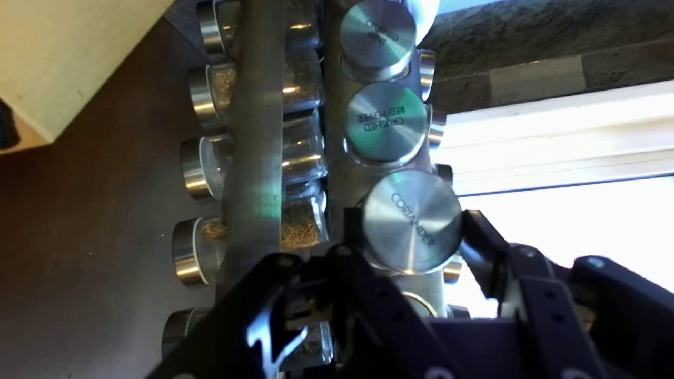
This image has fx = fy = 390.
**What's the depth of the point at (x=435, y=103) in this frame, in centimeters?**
47.5 cm, roughly.

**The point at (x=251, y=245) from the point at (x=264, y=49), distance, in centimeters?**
Estimated: 9.1 cm.

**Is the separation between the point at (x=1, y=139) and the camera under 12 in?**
Yes

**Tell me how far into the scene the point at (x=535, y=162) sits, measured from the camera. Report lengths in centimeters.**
I'd say 45.4 cm.

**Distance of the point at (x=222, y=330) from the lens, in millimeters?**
Depth: 90 mm.

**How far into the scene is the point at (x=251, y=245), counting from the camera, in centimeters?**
The camera is 16.4 cm from the point at (x=251, y=245).

